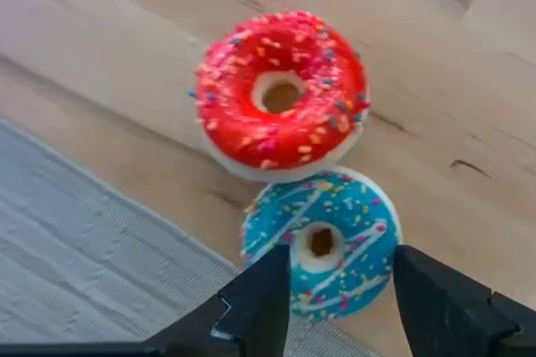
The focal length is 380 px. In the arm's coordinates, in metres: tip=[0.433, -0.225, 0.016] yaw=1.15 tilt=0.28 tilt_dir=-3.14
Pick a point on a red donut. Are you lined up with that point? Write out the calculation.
Red donut: pixel (281, 95)
Where the gripper would land: (351, 267)
Error right in the picture ≈ -0.020 m
Error up in the picture ≈ 0.049 m
Picture right, in the arm's axes = (cos(yaw), sin(yaw)) = (cos(1.15), sin(1.15)) = (0.408, 0.913)
Picture up, in the arm's axes = (-sin(yaw), cos(yaw)) = (-0.913, 0.408)
Move = error right × picture right + error up × picture up = -0.020 × (0.408, 0.913) + 0.049 × (-0.913, 0.408) = (-0.053, 0.002) m
New position = tip + move = (0.433, -0.225) + (-0.053, 0.002) = (0.380, -0.223) m
Length of the move = √((-0.053)² + 0.002²) = 0.053 m
Lined up (within 0.02 m)? 0.053 ≥ 0.02, so no
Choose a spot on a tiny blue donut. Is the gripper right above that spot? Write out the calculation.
Tiny blue donut: pixel (322, 245)
Where the gripper would land: (351, 267)
Error right in the picture ≈ -0.009 m
Error up in the picture ≈ 0.006 m
Picture right, in the arm's axes = (cos(yaw), sin(yaw)) = (cos(1.15), sin(1.15)) = (0.408, 0.913)
Picture up, in the arm's axes = (-sin(yaw), cos(yaw)) = (-0.913, 0.408)
Move = error right × picture right + error up × picture up = -0.009 × (0.408, 0.913) + 0.006 × (-0.913, 0.408) = (-0.009, -0.006) m
New position = tip + move = (0.433, -0.225) + (-0.009, -0.006) = (0.424, -0.231) m
Length of the move = √((-0.009)² + (-0.006)²) = 0.011 m
Lined up (within 0.02 m)? 0.011 < 0.02, so yes
